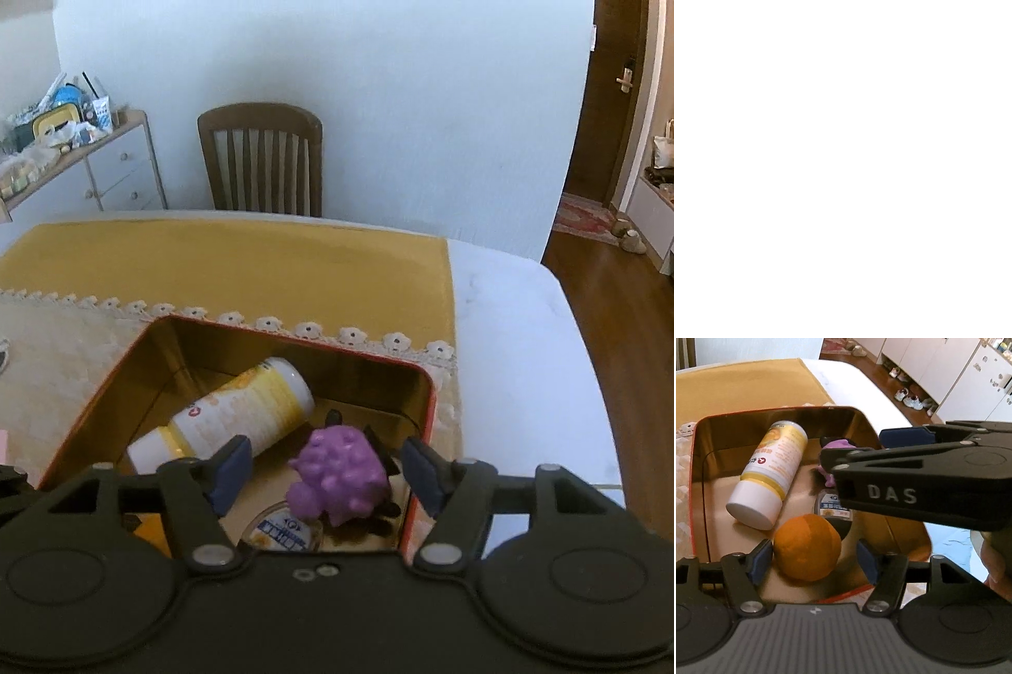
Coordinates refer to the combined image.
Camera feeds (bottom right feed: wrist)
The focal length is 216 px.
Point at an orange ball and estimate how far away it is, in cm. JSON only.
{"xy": [807, 548], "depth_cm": 14.8}
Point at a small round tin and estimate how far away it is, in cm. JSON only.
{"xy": [831, 504], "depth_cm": 20.5}
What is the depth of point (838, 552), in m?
0.16
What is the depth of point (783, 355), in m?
1.01
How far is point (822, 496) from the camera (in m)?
0.21
